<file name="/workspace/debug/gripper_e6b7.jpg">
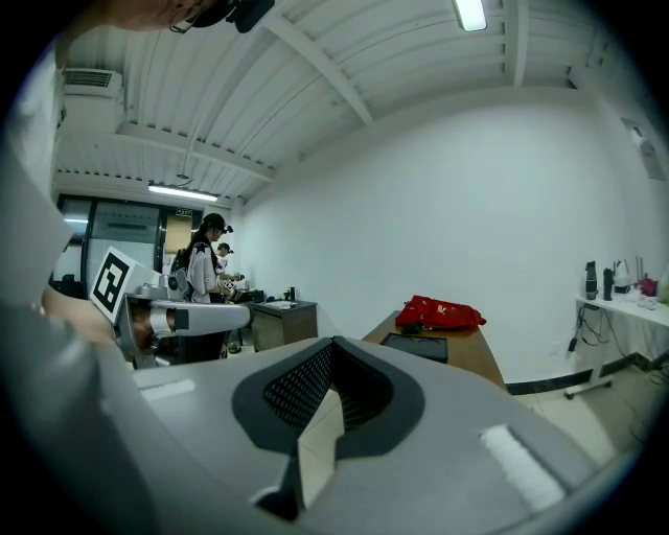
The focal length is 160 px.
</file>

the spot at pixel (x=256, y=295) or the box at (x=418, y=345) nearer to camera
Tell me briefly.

Should be the box at (x=418, y=345).

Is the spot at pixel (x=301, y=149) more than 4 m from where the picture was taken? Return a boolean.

false

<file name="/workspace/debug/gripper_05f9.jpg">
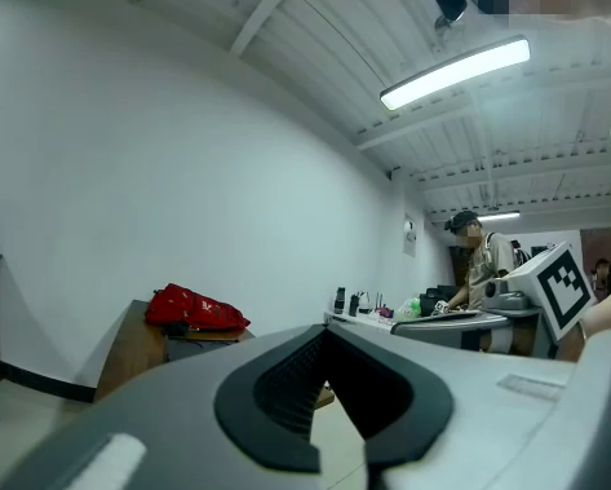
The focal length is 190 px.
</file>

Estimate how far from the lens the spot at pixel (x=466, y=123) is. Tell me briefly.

1.54 m from the camera.

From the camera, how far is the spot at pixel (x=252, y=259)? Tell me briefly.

Approximately 1.36 m.

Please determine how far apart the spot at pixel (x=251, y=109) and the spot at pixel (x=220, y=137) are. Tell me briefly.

Approximately 0.39 m.

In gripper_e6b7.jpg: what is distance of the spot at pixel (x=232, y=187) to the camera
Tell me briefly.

Approximately 2.78 m.

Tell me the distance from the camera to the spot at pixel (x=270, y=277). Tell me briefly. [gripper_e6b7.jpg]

The camera is 2.41 m from the spot at pixel (x=270, y=277).

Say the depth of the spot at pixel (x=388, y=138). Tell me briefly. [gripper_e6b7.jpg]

About 1.26 m.

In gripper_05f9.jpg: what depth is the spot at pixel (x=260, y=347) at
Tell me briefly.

0.09 m, roughly.

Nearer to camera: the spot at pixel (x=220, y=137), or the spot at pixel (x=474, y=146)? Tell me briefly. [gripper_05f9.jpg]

The nearer one is the spot at pixel (x=220, y=137).

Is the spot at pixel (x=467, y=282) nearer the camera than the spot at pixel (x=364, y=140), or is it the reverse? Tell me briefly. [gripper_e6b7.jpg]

Looks like the spot at pixel (x=467, y=282).

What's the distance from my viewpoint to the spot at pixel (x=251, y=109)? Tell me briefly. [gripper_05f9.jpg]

Roughly 1.32 m from the viewpoint.

